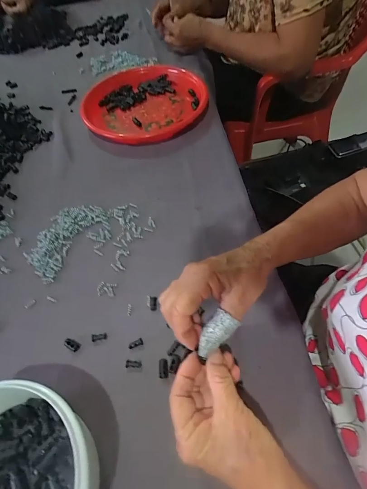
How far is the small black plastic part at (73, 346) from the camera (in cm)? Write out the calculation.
Edge pixels: (64, 340), (79, 349)
Physical size ≈ 2.0 cm
Apparent size = √((79 − 64)² + (349 − 340)²) = 17 px
Focal length ≈ 290 px
Distance from the camera = focal length × physical size / apparent size = 290 × 2.0 / 17 = 34.1 cm
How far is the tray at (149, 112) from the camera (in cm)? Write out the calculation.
Edge pixels: (80, 113), (209, 97)
Physical size ≈ 26.9 cm
Apparent size = √((209 − 80)² + (113 − 97)²) = 130 px
Distance from the camera = focal length × physical size / apparent size = 290 × 26.9 / 130 = 60.0 cm
